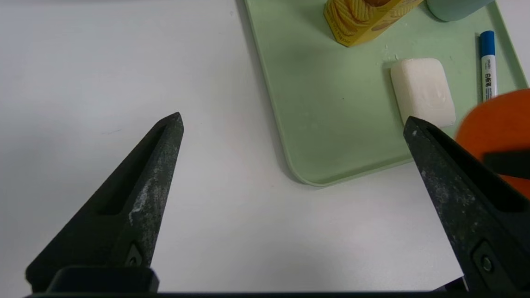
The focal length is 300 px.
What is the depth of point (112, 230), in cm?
6.9
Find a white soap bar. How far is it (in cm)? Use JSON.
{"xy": [419, 79], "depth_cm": 33.7}
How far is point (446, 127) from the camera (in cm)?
33.8
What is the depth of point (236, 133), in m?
0.293
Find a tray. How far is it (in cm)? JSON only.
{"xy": [328, 82], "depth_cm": 33.3}
